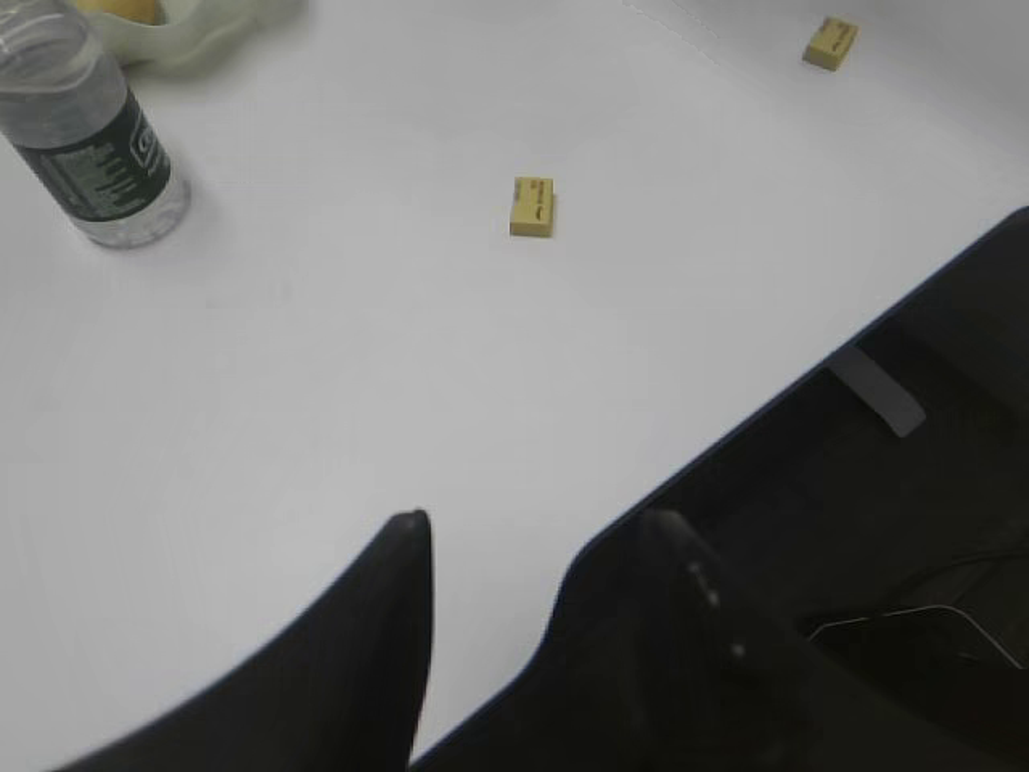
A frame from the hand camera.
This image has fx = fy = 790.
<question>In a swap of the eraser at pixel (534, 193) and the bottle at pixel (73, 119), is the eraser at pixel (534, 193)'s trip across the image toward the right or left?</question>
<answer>left</answer>
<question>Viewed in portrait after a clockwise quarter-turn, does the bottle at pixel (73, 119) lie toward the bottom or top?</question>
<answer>top</answer>
